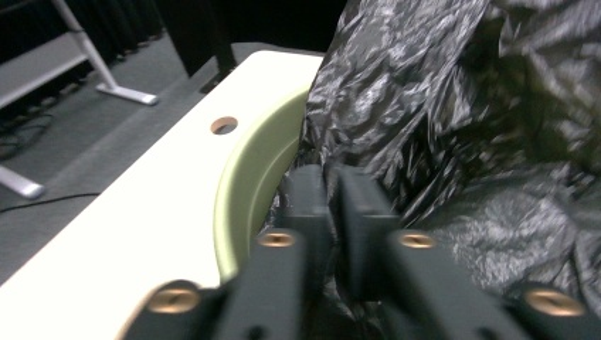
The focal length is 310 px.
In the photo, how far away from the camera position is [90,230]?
15.47 inches

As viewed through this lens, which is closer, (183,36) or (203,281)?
(203,281)

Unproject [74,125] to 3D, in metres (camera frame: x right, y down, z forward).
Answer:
(-1.253, -0.246, 1.698)

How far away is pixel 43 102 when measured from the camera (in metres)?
1.881

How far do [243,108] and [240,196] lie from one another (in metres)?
0.396

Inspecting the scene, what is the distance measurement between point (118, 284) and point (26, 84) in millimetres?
1778

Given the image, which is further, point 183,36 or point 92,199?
point 183,36

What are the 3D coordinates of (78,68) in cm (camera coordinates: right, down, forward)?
(-144.7, -66.2, 199.7)

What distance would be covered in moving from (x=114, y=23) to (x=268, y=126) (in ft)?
7.977

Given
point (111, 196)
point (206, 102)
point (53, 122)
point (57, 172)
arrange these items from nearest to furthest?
point (111, 196) < point (206, 102) < point (57, 172) < point (53, 122)

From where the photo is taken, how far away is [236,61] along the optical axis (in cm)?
172.1

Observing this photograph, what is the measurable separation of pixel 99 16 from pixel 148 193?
7.037 feet

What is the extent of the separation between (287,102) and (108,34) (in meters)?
2.413

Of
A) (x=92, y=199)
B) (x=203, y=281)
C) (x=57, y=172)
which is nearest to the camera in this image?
(x=203, y=281)

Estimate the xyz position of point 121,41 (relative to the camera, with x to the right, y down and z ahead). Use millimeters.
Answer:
(-1252, -900, 2144)

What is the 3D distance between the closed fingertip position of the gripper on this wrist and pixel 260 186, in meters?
0.086

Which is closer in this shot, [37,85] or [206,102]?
[206,102]

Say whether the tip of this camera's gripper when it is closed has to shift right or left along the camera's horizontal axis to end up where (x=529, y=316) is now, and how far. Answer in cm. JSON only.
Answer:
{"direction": "right", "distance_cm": 2.9}

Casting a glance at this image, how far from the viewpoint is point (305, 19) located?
53.73 inches

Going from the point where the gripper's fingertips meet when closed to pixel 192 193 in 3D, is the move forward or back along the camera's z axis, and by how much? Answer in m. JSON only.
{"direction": "forward", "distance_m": 0.304}

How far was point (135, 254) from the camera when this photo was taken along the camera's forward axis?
362 millimetres

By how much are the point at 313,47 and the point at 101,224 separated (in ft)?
4.192

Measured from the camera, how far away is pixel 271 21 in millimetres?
1472

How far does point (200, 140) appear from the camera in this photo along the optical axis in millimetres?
490

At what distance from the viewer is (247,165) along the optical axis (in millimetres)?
177

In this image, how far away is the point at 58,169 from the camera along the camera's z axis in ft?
4.791

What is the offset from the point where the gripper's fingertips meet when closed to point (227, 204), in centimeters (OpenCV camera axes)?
(-4.6, 1.1, 3.7)
